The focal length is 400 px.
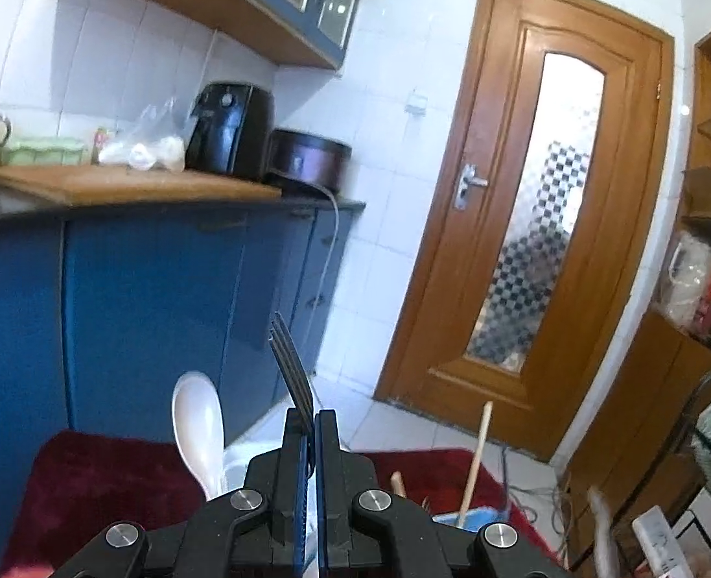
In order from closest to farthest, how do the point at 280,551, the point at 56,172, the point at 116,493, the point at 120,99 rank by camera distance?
the point at 280,551
the point at 116,493
the point at 56,172
the point at 120,99

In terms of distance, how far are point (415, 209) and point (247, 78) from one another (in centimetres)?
85.2

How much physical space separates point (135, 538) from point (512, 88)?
1644 mm

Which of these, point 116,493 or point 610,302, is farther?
point 610,302

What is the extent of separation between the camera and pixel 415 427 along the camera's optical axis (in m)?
1.583

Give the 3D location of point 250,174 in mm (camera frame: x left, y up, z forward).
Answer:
(295, 333, 1090)

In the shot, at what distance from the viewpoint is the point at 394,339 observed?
5.394 ft

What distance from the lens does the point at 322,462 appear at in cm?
9.3

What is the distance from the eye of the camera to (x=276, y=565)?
62 mm

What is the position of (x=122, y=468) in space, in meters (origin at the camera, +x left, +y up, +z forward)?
(0.241, -0.186, 0.335)

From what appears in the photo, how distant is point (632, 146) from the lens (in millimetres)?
1214

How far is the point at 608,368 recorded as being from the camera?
135.5 cm

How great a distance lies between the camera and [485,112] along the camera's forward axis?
1372 mm

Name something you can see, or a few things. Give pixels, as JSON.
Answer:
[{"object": "fork", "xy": [292, 368]}]

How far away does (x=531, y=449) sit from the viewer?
1544 mm

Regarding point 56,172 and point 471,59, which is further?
point 471,59

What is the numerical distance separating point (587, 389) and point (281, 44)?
1.776 metres

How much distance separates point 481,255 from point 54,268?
1.386 m
